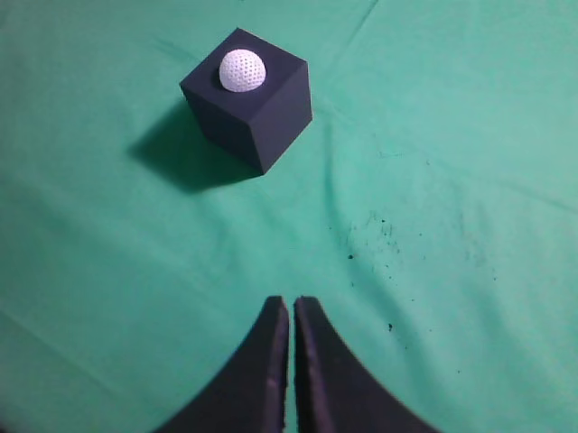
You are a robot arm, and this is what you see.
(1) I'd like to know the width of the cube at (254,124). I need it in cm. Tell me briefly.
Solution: From the image, the width of the cube at (254,124) is estimated at 11.2 cm.
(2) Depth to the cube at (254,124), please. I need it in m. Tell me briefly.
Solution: The z-distance from the camera to the cube at (254,124) is 0.364 m.
